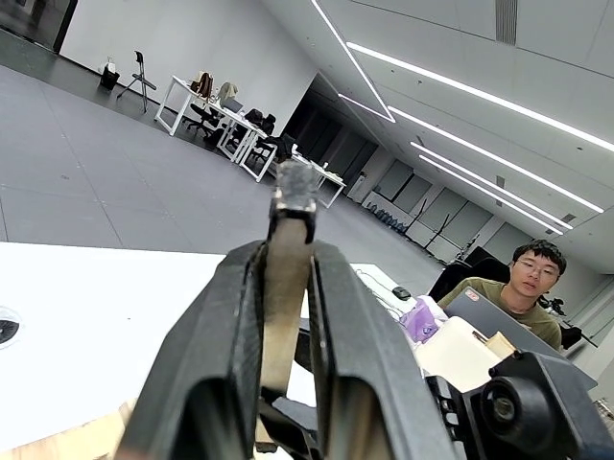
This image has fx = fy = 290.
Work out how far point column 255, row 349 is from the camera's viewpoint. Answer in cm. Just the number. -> 7.3
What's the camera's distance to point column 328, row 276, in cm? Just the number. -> 7.5
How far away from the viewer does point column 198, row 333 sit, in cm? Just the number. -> 6.3
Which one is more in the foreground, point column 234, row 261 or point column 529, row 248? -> point column 234, row 261
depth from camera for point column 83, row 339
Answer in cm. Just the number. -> 31.9
